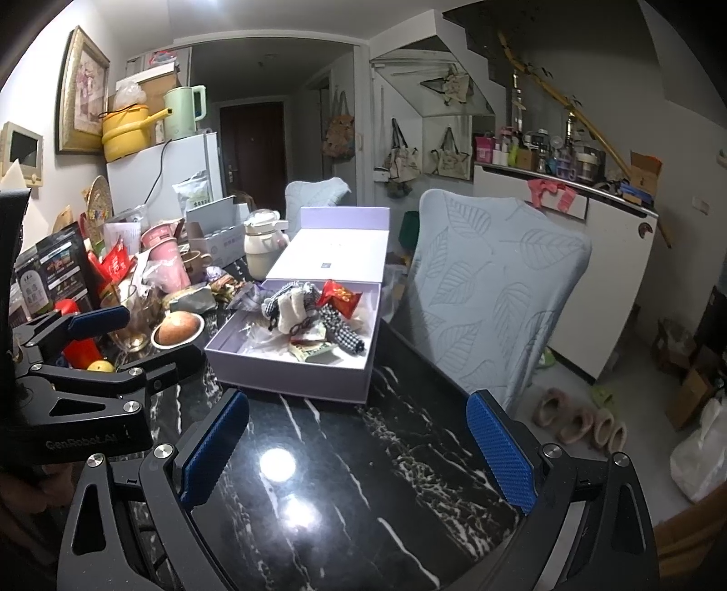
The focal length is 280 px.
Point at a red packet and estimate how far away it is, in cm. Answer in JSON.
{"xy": [341, 298], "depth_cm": 43.2}
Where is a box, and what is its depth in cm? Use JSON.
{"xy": [339, 242], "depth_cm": 60.9}
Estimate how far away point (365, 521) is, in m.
0.206
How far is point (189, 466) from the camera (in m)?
0.064
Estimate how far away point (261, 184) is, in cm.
351.7
